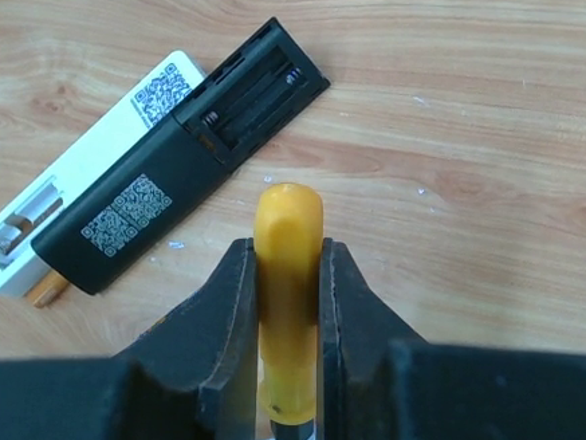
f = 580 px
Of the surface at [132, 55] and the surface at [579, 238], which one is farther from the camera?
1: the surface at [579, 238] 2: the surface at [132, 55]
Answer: 2
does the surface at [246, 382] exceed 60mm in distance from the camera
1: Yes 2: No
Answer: 1
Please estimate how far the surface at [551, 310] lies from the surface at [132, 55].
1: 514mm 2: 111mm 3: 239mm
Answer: 3
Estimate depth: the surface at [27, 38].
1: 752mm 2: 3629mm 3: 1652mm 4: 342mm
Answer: 4
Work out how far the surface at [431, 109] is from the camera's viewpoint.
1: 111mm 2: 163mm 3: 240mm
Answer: 3
